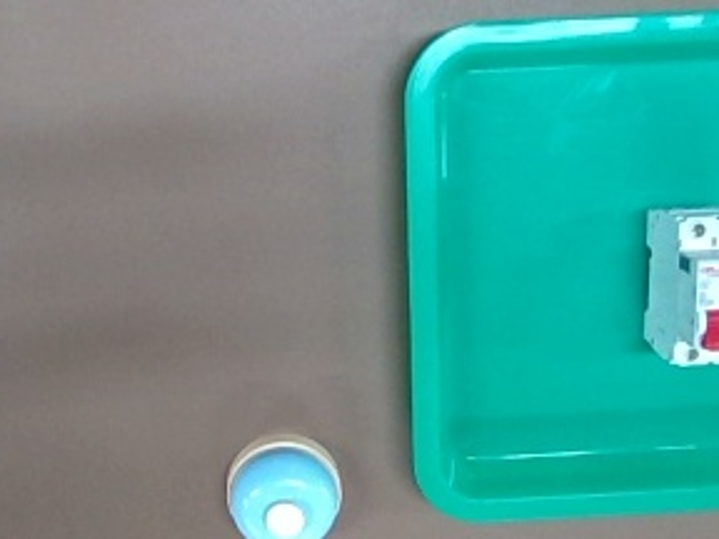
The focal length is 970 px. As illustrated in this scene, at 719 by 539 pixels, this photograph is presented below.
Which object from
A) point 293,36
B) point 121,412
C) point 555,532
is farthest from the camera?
point 555,532

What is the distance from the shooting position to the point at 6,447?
1.729ft

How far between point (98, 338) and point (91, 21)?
0.547ft

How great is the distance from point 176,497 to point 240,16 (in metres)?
0.27

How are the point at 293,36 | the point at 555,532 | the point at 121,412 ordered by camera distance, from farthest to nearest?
the point at 555,532, the point at 121,412, the point at 293,36

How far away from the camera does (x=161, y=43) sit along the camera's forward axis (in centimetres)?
48.5

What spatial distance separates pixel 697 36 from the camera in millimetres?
479

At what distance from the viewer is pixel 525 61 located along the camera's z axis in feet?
1.62

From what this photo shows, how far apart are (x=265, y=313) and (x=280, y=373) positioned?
3.5 centimetres

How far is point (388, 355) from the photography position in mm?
532

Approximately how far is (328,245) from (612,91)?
16.7cm

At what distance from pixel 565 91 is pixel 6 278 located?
1.016 ft

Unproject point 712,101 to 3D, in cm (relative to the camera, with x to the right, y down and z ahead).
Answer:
(18.2, -8.7, 51.2)

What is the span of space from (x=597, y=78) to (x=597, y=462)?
21.0 cm

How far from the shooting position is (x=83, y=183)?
498 millimetres

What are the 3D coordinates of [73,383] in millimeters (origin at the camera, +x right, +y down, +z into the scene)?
(-158, 63, 522)

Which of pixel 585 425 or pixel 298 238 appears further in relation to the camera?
pixel 585 425

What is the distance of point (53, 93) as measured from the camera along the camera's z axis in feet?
1.59

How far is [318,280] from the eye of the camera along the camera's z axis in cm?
52.0

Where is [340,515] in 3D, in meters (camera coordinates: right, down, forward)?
(-0.011, 0.141, 0.551)

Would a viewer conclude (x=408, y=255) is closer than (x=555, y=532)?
Yes

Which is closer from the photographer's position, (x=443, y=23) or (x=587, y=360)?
(x=443, y=23)

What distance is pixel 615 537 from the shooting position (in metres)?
0.57
